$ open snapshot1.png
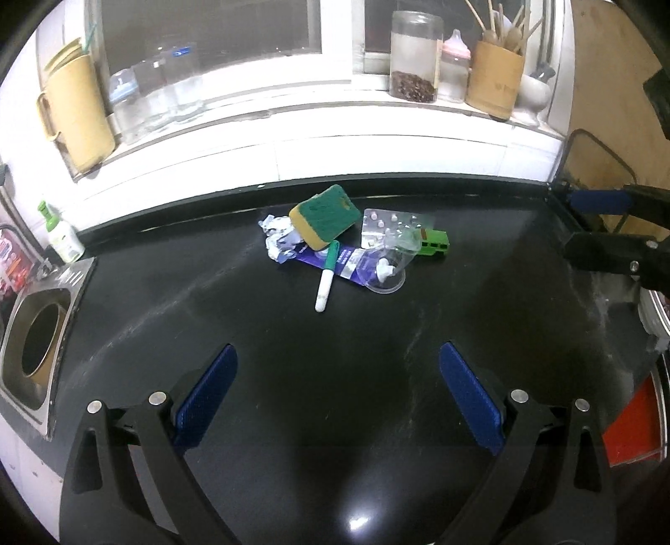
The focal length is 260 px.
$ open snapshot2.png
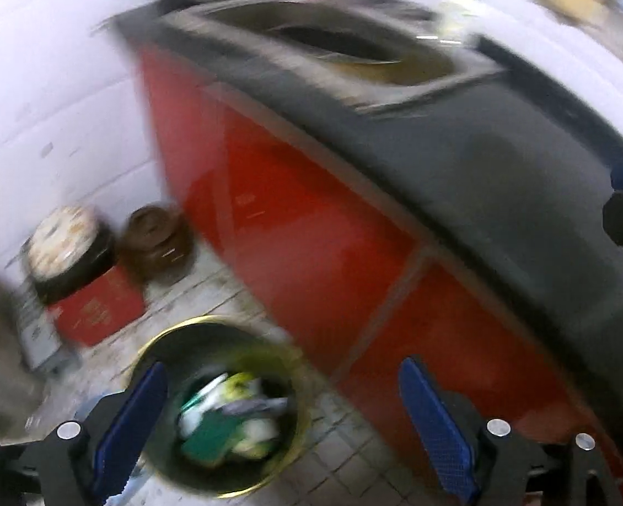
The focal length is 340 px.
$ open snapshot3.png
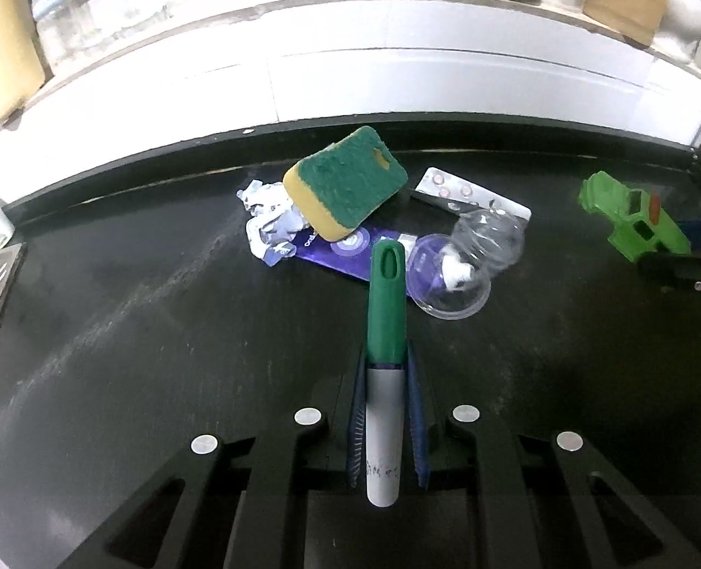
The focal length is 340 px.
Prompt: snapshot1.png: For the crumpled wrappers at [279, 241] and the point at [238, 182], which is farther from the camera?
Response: The point at [238, 182] lies farther out.

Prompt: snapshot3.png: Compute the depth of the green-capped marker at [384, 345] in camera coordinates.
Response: It's 11.4 centimeters away.

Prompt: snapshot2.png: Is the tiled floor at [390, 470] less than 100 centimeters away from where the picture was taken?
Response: Yes.

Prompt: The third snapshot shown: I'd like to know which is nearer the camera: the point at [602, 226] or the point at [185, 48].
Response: That would be the point at [185, 48].

